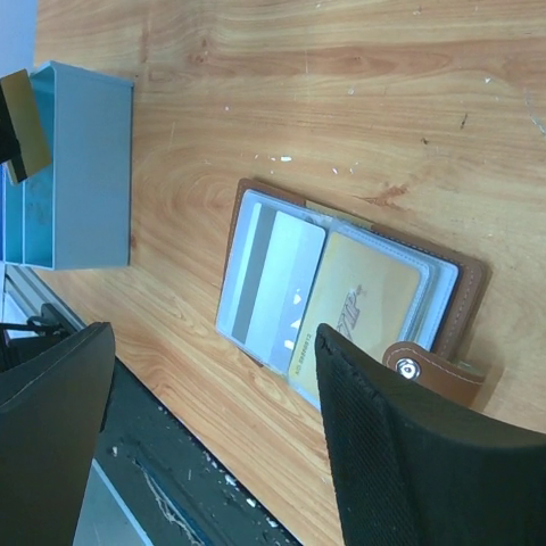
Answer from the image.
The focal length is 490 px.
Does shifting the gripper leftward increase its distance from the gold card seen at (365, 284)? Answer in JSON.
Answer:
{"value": true}
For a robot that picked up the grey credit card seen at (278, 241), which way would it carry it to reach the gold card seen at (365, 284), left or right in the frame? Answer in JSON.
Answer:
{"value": "right"}
